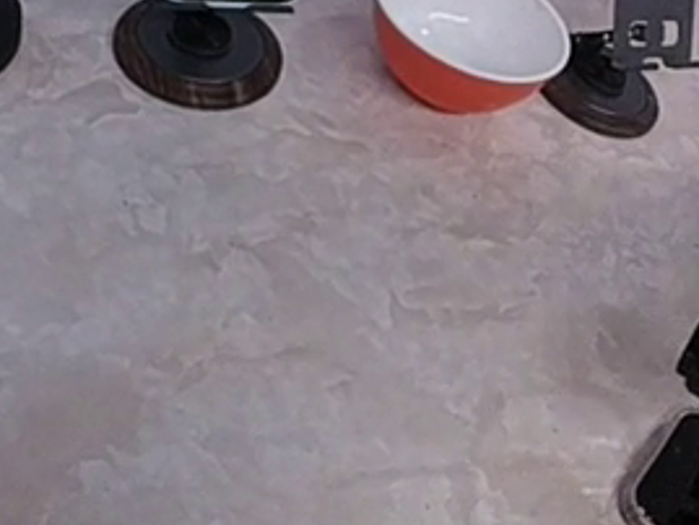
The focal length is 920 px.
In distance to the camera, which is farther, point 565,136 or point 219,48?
point 565,136

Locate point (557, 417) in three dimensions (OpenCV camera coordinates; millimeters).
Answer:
(96, 72, 413)

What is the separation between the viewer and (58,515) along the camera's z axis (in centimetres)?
31.7

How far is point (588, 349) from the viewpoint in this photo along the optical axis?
0.44 metres

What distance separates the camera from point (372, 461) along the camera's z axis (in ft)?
1.22

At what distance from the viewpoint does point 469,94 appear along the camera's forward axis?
47.8 cm

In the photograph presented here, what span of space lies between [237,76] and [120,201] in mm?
103

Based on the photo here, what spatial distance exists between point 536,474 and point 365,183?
170mm

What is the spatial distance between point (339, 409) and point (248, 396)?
0.04m

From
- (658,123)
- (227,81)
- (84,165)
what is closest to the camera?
(84,165)

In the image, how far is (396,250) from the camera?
445 millimetres

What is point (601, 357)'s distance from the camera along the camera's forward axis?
1.451 feet

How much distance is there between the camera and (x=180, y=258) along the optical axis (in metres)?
0.41

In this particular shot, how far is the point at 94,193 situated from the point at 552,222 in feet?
0.79

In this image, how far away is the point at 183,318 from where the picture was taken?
0.39 metres

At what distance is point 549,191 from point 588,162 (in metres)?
0.04

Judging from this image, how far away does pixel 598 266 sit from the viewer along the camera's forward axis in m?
0.48

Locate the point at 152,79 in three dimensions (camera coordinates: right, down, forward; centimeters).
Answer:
(-10.2, -9.4, 45.9)

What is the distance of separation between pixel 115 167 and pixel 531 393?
0.22m

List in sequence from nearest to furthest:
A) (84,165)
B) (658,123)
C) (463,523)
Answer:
1. (463,523)
2. (84,165)
3. (658,123)

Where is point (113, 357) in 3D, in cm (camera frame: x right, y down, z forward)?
(-9.5, 3.9, 36.4)

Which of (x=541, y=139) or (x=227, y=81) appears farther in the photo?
(x=541, y=139)

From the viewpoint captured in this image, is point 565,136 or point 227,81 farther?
point 565,136
